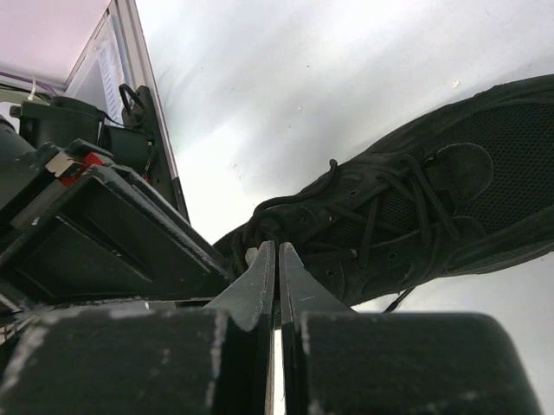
Query: Next, the distance between the spot at pixel [18, 286] and the spot at pixel [378, 89]. (in mm) Digits only.
Result: 256
Query: What distance separates the spot at pixel [401, 198] from the camera? (in mm) Digits only.
Result: 171
Query: Can you tell how far the spot at pixel [43, 17] is from the camera? (in mm) Digits only.
Result: 568
Query: How far away from the viewer does the spot at pixel [33, 45] sit? (in mm) Digits only.
Result: 610
